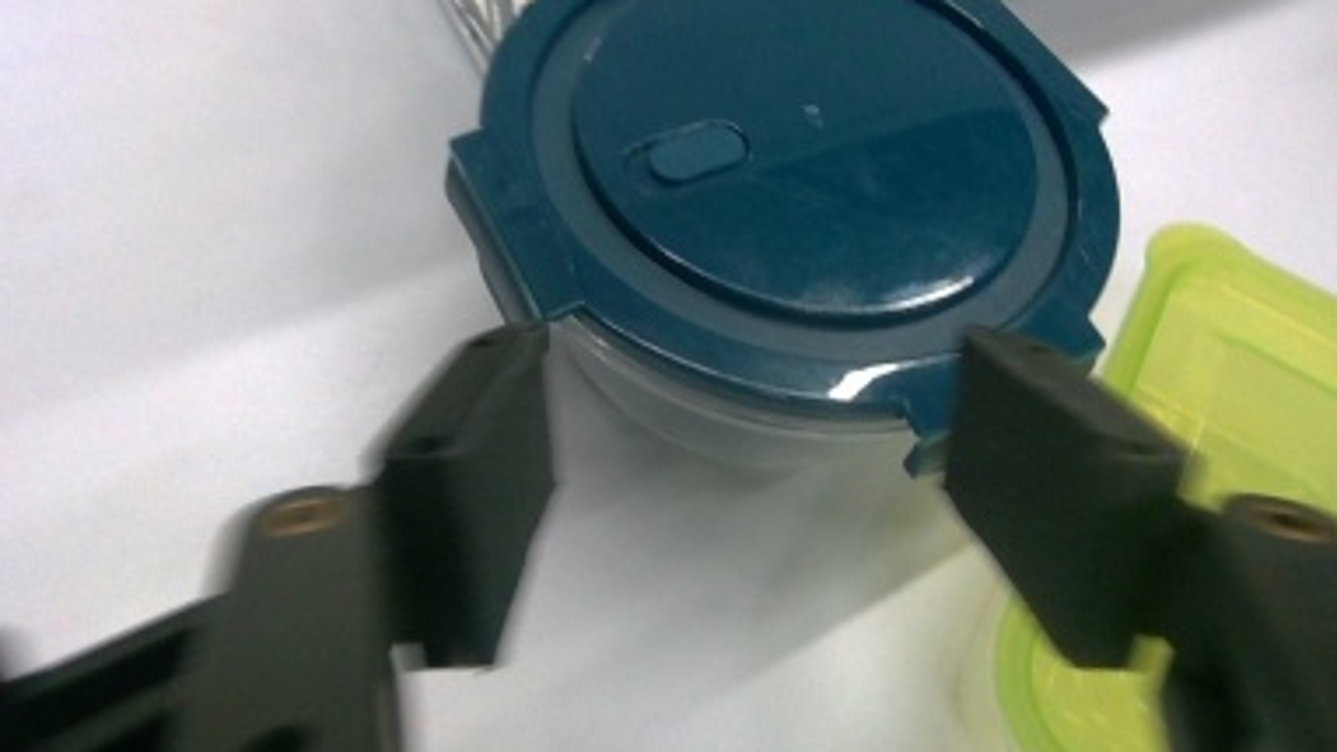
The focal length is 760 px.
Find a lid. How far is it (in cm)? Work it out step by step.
Pixel: (778, 176)
Opposite edges: (485, 124), (1111, 245)
Size in pixels = sqrt((1111 - 485)**2 + (245 - 124)**2) = 638 px
Real size ~ 14.0 cm
Distance from the camera = focal length * real size / size in pixels = 760 * 14.0 / 638 = 16.7 cm
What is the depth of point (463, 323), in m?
0.214
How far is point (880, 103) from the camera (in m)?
0.179
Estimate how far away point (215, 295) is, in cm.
20.8
